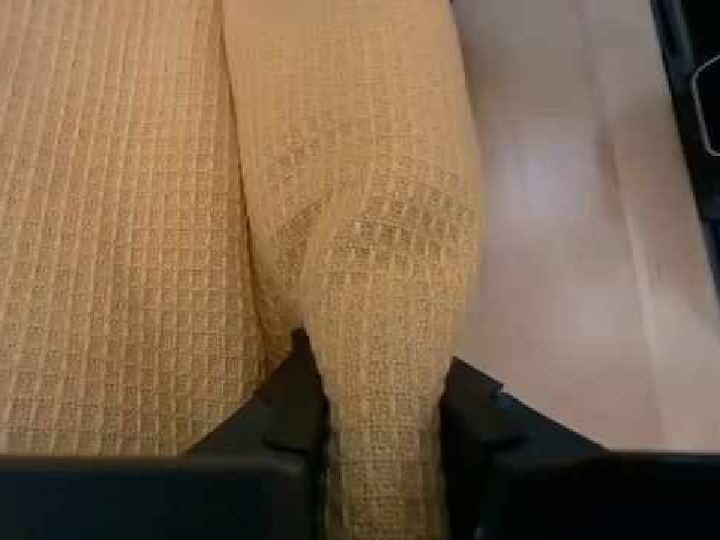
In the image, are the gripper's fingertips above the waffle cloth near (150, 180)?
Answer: No.
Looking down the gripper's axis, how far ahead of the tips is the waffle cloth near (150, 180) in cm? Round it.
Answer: 3 centimetres.
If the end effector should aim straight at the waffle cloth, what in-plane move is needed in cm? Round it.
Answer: Left: 5 centimetres, then up: 4 centimetres.
